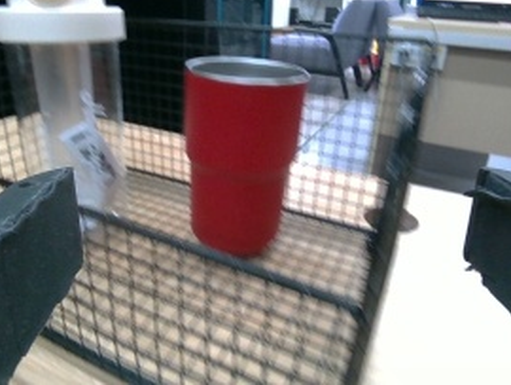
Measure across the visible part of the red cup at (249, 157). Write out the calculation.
Real size ≈ 7.4 cm
Opposite edges: (185, 147), (290, 164)
Size in pixels = √((290 - 185)² + (164 - 147)²) = 106 px
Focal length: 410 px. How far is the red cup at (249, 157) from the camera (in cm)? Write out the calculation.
Distance from the camera = focal length · real size / size in pixels = 410 · 7.4 / 106 = 28.6 cm
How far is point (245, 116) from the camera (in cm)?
25.5
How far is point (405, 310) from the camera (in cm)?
27.3
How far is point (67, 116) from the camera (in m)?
0.271
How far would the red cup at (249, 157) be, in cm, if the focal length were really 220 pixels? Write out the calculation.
Distance from the camera = focal length · real size / size in pixels = 220 · 7.4 / 106 = 15.4 cm
